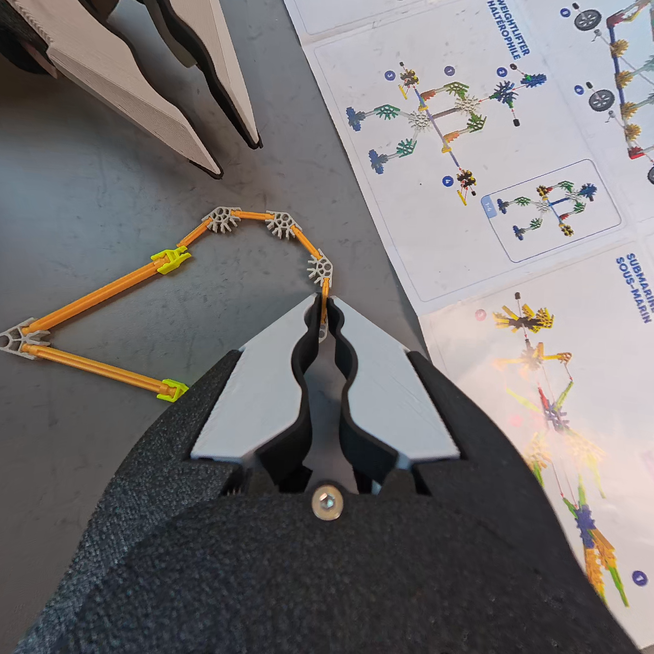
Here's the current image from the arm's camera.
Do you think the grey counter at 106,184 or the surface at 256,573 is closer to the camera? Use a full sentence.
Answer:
Depth-wise, of the grey counter at 106,184 and the surface at 256,573, the nearer is the surface at 256,573.
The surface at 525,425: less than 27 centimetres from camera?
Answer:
Yes.
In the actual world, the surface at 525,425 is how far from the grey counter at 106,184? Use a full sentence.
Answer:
The 3D distance between the surface at 525,425 and the grey counter at 106,184 comes to 28.0 centimetres.
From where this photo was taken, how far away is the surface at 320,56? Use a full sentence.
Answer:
The surface at 320,56 lies at roughly 17.5 centimetres from the camera.
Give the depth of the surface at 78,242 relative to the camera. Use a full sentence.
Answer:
The photo places the surface at 78,242 at a depth of 16.0 centimetres.
